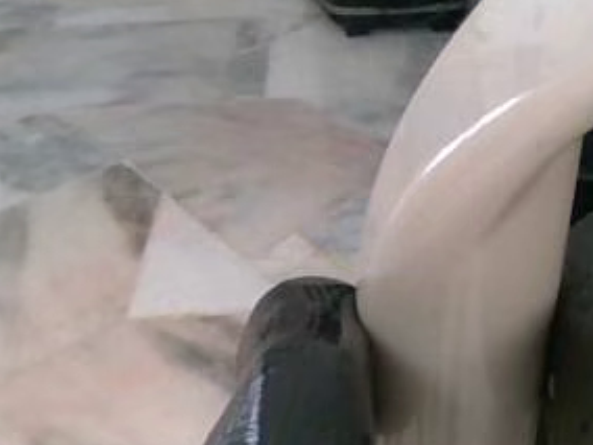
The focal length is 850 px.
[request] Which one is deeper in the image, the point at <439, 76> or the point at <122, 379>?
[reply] The point at <122, 379>
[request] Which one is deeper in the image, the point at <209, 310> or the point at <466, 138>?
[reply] The point at <209, 310>
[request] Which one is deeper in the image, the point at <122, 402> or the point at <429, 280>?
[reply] The point at <122, 402>
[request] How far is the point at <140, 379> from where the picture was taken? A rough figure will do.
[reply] Around 103 cm
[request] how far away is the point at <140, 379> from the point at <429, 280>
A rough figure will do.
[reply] Around 99 cm
